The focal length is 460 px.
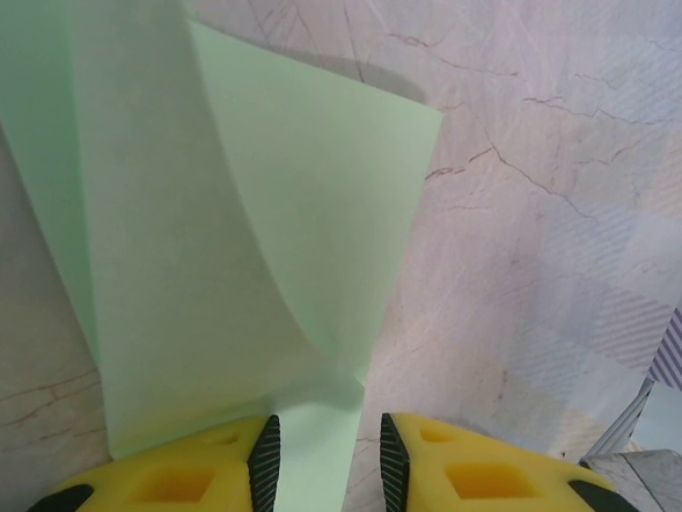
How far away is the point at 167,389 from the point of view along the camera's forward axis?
0.072 metres

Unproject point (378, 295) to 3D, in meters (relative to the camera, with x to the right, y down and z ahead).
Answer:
(0.008, 0.009, 0.102)

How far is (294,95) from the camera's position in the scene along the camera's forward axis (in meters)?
0.069

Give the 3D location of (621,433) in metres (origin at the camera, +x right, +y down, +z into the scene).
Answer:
(0.296, 0.188, 0.484)

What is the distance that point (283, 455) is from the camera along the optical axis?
99 mm

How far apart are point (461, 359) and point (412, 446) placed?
0.076 metres

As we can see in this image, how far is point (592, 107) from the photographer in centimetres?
14.8

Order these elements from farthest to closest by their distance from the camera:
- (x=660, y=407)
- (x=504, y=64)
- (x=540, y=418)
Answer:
(x=660, y=407), (x=540, y=418), (x=504, y=64)

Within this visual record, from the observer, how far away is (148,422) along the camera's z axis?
7.2 centimetres

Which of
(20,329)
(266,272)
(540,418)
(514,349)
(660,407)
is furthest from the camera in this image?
(660,407)

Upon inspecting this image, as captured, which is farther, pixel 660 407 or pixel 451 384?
pixel 660 407

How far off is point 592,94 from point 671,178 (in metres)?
0.146

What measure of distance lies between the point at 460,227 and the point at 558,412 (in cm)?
19.7

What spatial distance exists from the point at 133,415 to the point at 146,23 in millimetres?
56

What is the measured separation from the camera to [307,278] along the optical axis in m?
0.086

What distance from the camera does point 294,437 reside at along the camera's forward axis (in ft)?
0.327

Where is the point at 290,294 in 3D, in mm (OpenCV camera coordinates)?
(-9, 7, 84)

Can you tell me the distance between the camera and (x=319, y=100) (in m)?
0.073

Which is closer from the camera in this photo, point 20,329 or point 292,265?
point 20,329

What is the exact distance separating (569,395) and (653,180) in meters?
0.125

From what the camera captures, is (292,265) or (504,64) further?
(504,64)

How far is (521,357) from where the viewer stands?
18.4 centimetres

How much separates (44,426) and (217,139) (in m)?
0.046
